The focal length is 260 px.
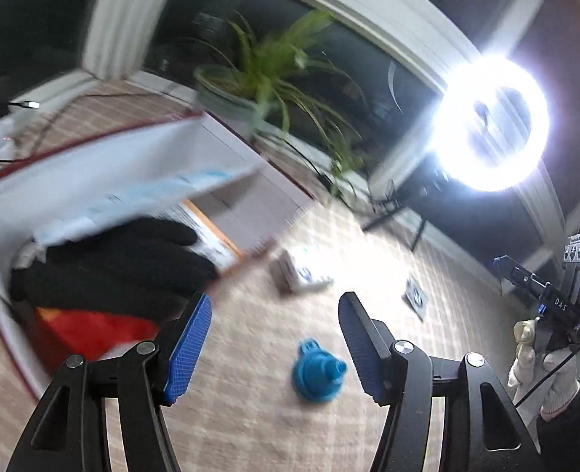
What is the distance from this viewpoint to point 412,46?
347 millimetres

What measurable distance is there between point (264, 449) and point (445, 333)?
44.3cm

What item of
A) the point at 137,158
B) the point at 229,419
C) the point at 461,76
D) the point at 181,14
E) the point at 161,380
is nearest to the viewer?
the point at 161,380

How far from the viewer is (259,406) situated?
0.696 ft

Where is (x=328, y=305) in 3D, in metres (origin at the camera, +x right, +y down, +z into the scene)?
(0.052, 0.094, 0.341)

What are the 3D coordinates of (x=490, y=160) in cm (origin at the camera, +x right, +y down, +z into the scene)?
(43.2, -15.5, 41.2)

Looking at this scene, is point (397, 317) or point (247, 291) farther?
point (397, 317)

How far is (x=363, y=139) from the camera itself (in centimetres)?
55.9

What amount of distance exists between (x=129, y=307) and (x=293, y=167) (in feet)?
1.476

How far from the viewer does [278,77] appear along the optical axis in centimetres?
38.6

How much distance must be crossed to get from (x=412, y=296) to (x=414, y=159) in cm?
30.4

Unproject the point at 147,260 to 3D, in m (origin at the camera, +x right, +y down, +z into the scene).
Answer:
(-0.098, 0.018, 0.160)

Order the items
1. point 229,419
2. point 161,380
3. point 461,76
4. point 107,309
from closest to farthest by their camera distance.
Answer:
point 161,380
point 107,309
point 229,419
point 461,76

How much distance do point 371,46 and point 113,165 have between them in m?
0.505

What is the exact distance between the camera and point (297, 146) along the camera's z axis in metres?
0.566

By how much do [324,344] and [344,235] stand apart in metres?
0.222

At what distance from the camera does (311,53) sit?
427 millimetres

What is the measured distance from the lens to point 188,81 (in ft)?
1.591

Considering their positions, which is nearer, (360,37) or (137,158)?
(137,158)

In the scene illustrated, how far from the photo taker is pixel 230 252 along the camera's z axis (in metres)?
0.254

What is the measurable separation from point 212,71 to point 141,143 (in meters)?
0.250

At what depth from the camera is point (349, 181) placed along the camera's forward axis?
608mm

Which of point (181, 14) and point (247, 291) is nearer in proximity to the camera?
point (247, 291)
